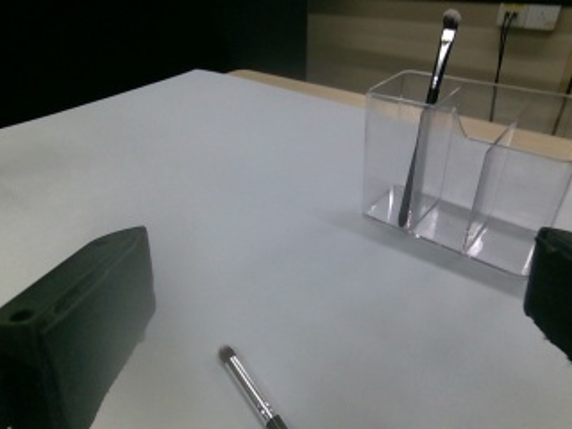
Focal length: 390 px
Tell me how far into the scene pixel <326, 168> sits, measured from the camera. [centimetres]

Estimated at 37.5 centimetres.

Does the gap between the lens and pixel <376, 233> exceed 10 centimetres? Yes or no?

yes

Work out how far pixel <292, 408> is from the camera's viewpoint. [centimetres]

About 18.7 centimetres.

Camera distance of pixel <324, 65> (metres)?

It's roughly 1.799 metres from the lens.

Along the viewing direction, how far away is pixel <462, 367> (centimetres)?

Roughly 19.6 centimetres from the viewpoint.

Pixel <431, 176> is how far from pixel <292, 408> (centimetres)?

Around 16.2 centimetres, point to point.

